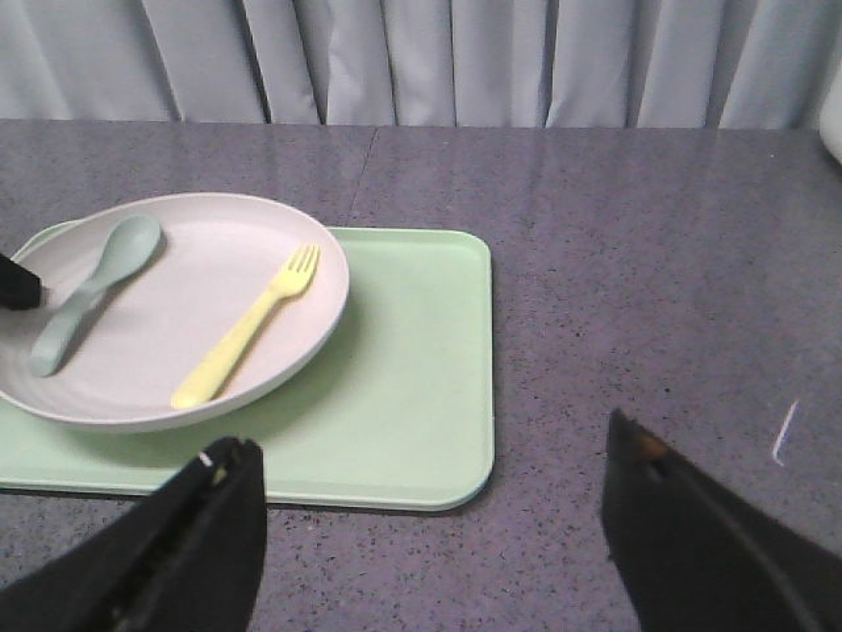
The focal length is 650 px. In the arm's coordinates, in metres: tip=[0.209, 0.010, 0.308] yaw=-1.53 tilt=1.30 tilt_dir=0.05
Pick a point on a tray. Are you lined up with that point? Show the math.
Tray: pixel (382, 424)
Going straight down, the gripper lands: below the image
Offset right in the image ≈ -0.035 m
Offset up in the image ≈ 0.193 m
Image right, in the arm's axes = (cos(yaw), sin(yaw)) = (cos(-1.53), sin(-1.53)) = (0.041, -0.999)
Image up, in the arm's axes = (-sin(yaw), cos(yaw)) = (0.999, 0.041)
Move = offset right · image right + offset up · image up = -0.035 · (0.041, -0.999) + 0.193 · (0.999, 0.041) = (0.191, 0.043) m
New position = tip + move = (0.209, 0.010) + (0.191, 0.043) = (0.400, 0.053) m
Length of the move = √(0.191² + 0.043²) = 0.196 m
Lined up (within 0.02 m)? 0.196 ≥ 0.02, so no
